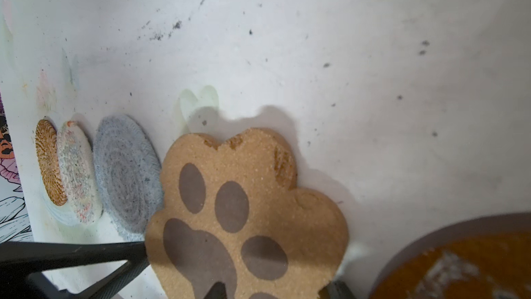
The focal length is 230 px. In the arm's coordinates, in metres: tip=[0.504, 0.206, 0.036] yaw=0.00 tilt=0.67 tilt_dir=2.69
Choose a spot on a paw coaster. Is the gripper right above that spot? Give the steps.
Paw coaster: pixel (249, 232)
Spot straight below the gripper: (283, 285)
Offset right in the image ≈ -0.018 m
Offset up in the image ≈ 0.018 m
Image right, in the arm's axes = (cos(yaw), sin(yaw)) = (cos(0.00), sin(0.00)) = (1.000, 0.000)
Image up, in the arm's axes = (-sin(yaw), cos(yaw)) = (0.000, 1.000)
Move = offset right * image right + offset up * image up = -0.018 * (1.000, 0.000) + 0.018 * (0.000, 1.000) = (-0.018, 0.018) m
Target = tip + move = (0.504, 0.206) + (-0.018, 0.018) = (0.486, 0.224) m
Distance to move = sqrt((-0.018)^2 + 0.018^2) = 0.025 m
Lined up (within 0.02 m)? 0.025 >= 0.02, so no
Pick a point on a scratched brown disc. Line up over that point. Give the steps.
Scratched brown disc: pixel (45, 132)
Spot straight below the gripper: (283, 285)
Offset right in the image ≈ -0.365 m
Offset up in the image ≈ 0.048 m
Image right, in the arm's axes = (cos(yaw), sin(yaw)) = (cos(0.00), sin(0.00)) = (1.000, 0.000)
Image up, in the arm's axes = (-sin(yaw), cos(yaw)) = (0.000, 1.000)
Move = offset right * image right + offset up * image up = -0.365 * (1.000, 0.000) + 0.048 * (0.000, 1.000) = (-0.365, 0.048) m
Target = tip + move = (0.504, 0.206) + (-0.365, 0.048) = (0.139, 0.254) m
Distance to move = sqrt((-0.365)^2 + 0.048^2) = 0.368 m
Lined up before the move (within 0.02 m)? 0.368 >= 0.02, so no
